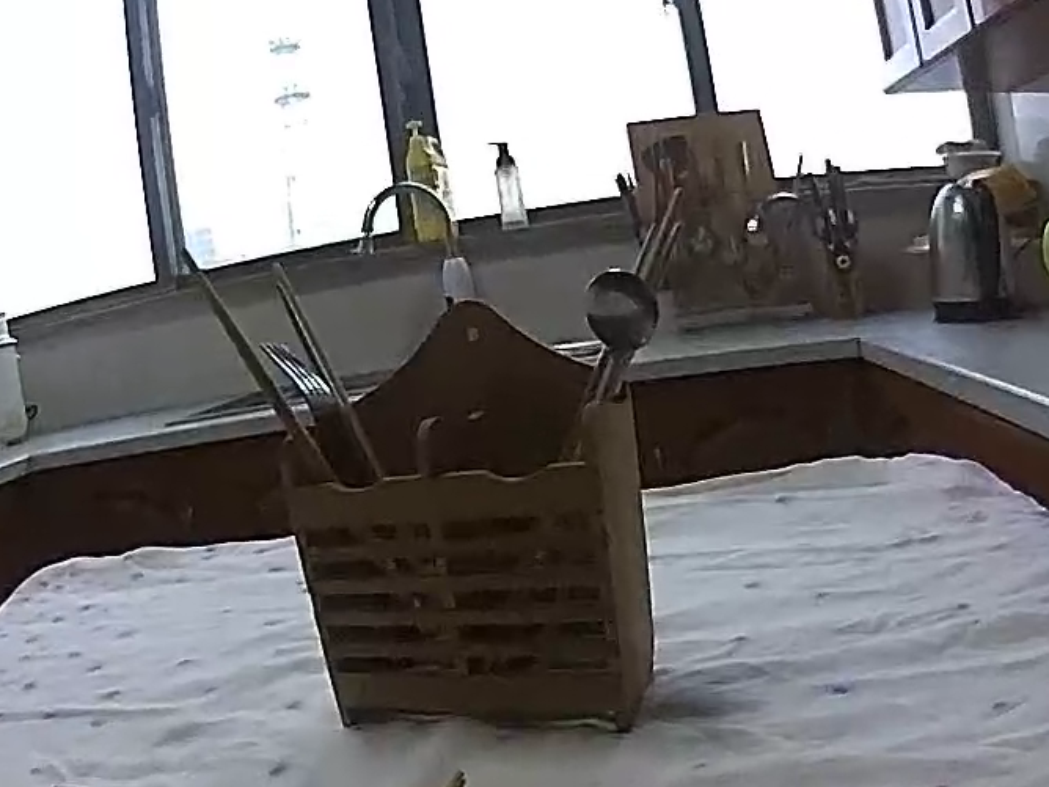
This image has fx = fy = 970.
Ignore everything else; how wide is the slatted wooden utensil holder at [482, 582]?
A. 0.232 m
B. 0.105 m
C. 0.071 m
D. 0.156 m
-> D.
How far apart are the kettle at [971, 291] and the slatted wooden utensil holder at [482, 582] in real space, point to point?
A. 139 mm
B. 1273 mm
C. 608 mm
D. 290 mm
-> B.
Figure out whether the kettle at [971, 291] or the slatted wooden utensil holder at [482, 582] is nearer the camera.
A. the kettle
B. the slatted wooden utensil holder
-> B.
